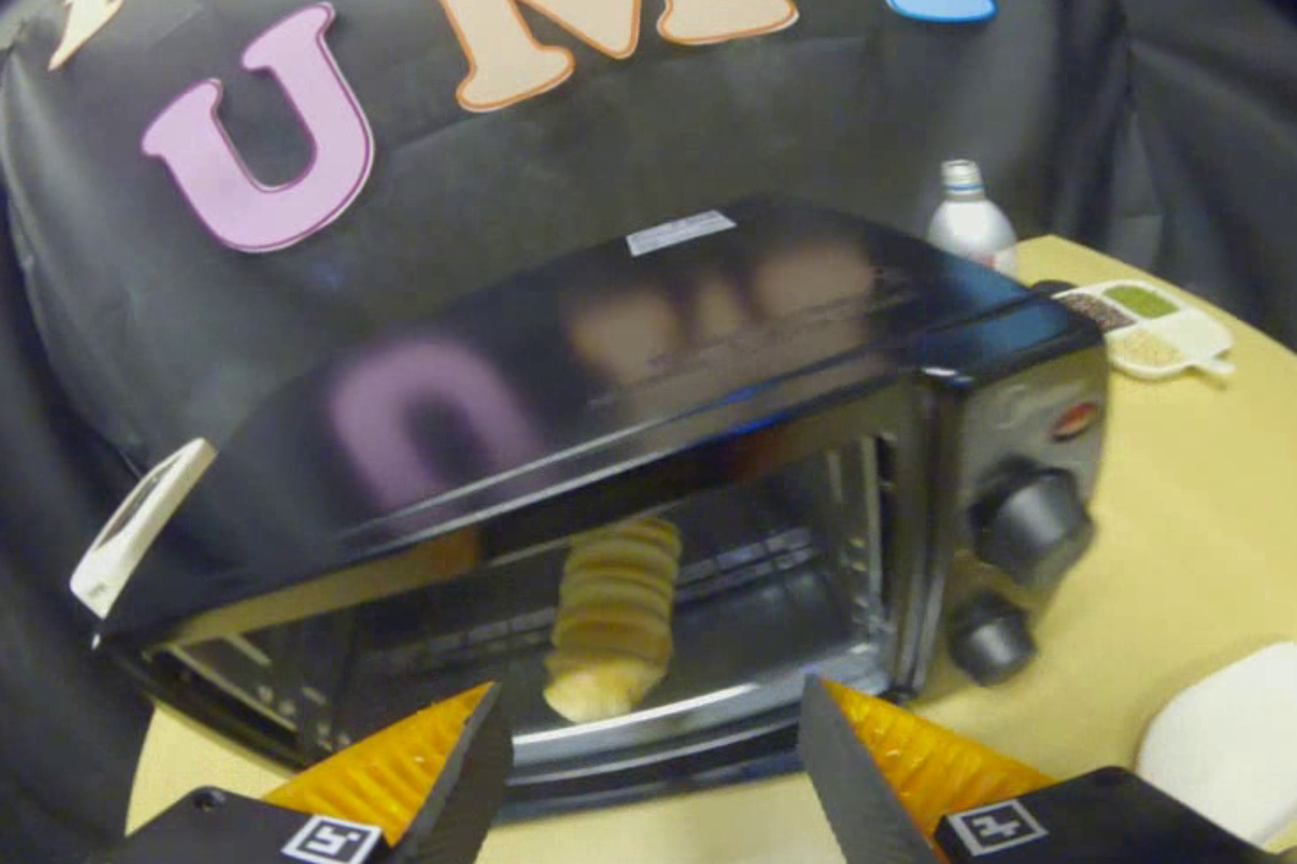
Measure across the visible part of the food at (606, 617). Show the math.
Actual size ≈ 4.5 cm
Endpoints: (554, 613), (672, 624)
Apparent size = √((672 - 554)² + (624 - 613)²) = 119 px
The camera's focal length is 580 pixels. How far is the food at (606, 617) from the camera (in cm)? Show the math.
Depth = focal length × actual size / apparent size = 580 × 4.5 / 119 = 21.9 cm
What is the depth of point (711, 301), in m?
0.165
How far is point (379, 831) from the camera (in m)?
0.063
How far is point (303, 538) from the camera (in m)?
0.130
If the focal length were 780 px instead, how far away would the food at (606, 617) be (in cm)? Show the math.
Depth = focal length × actual size / apparent size = 780 × 4.5 / 119 = 29.5 cm
